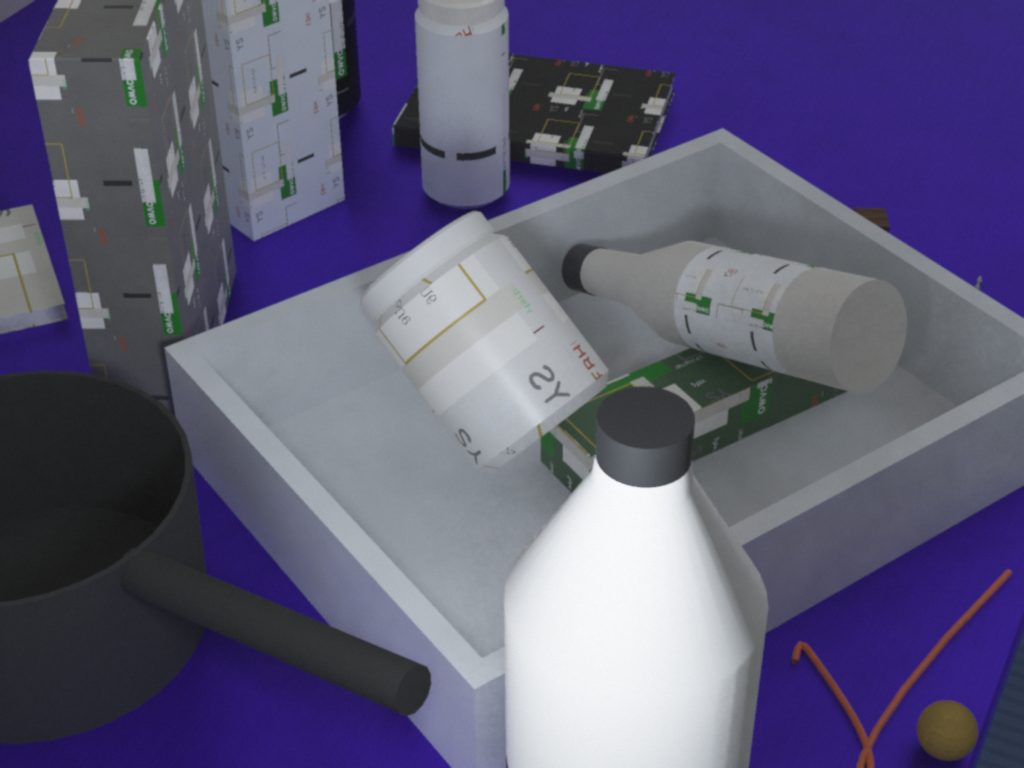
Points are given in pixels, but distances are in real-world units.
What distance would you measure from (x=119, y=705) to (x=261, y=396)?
0.219 m

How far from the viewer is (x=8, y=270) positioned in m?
1.114

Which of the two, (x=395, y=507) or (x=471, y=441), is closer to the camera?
(x=471, y=441)

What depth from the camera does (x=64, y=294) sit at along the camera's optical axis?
111.4 centimetres

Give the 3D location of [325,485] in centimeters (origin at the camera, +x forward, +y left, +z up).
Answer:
(96.5, 10.4, -5.7)

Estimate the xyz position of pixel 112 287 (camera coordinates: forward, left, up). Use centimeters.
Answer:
(94.7, 21.8, 5.3)

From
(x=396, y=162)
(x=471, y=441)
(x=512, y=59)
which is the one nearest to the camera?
(x=471, y=441)

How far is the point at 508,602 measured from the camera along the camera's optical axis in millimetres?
575

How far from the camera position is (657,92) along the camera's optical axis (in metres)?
1.282

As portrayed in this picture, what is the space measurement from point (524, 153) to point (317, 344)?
30.1 cm

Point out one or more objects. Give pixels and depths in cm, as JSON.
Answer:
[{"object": "bottle", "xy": [754, 309], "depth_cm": 92.1}, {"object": "jar", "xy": [483, 341], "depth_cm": 86.6}]

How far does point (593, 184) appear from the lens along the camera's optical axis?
3.520 ft

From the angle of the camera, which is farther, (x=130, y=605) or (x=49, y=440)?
(x=49, y=440)

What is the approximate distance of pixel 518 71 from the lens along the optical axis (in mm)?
1308

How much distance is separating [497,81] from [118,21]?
0.309 m

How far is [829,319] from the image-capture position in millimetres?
882

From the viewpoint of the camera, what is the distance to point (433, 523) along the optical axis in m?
0.941

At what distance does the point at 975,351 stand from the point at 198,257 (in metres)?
0.450
